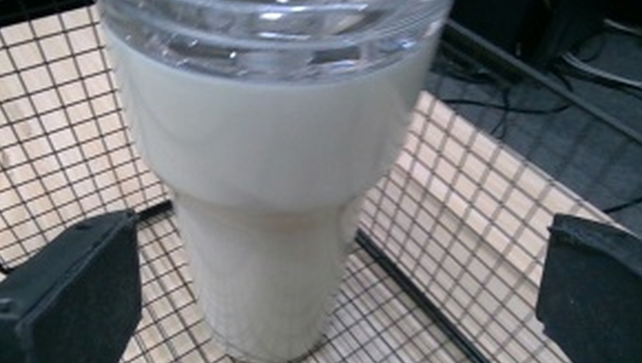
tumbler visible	YES
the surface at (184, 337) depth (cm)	26.7
